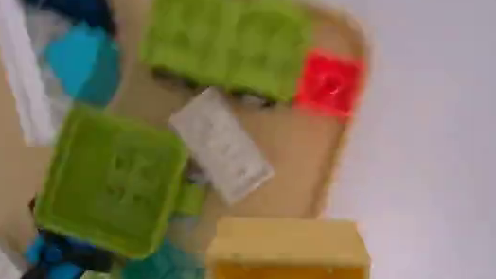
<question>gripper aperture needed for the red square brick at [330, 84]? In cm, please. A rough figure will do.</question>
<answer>3 cm</answer>
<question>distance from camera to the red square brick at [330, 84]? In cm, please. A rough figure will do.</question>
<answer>21 cm</answer>
